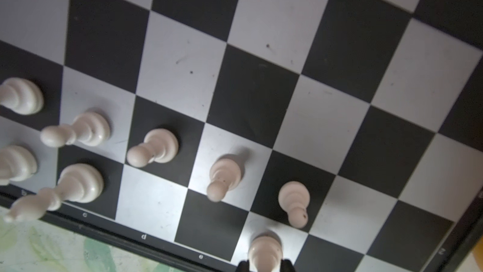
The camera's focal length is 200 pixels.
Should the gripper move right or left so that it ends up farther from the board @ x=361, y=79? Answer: left
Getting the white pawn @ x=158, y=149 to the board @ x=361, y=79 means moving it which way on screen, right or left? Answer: right
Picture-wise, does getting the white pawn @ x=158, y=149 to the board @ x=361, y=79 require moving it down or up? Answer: up
